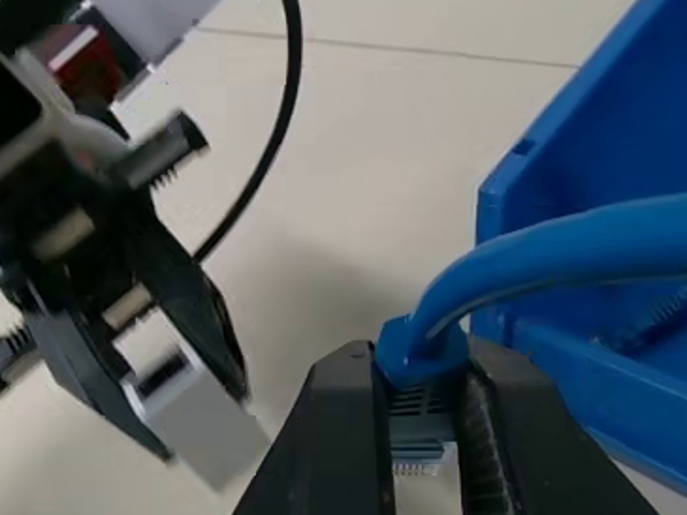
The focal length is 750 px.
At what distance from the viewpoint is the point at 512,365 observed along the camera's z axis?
85 millimetres

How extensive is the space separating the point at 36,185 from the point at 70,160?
0.012 metres

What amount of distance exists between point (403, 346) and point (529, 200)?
138 millimetres

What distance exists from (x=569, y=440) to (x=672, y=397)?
0.410 ft

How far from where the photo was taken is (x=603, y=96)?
0.724 ft

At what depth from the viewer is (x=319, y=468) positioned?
2.63 inches

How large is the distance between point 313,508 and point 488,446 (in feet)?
0.065

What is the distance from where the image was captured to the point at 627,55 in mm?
224

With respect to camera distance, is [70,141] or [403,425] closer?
[403,425]

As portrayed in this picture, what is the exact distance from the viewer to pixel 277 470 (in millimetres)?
69

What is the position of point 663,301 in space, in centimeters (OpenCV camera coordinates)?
(10.4, 1.5, 24.1)

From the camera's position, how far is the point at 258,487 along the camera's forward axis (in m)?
0.068

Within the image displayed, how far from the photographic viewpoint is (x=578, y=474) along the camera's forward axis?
6.7 cm

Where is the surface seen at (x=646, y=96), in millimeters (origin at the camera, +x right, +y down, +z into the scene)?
(93, -49, 231)

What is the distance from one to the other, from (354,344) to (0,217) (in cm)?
15.1

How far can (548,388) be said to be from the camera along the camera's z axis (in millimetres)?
78

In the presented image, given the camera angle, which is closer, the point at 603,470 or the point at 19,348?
the point at 603,470

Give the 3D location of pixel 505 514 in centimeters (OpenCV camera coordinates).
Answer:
(1.4, 2.3, 6.5)

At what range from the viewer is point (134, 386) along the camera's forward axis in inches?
7.65

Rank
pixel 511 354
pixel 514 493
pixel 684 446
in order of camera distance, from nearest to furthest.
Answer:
pixel 514 493 < pixel 511 354 < pixel 684 446

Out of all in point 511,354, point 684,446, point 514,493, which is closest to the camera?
point 514,493

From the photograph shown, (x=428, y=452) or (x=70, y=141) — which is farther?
(x=70, y=141)

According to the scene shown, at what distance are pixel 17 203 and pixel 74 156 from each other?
21 mm
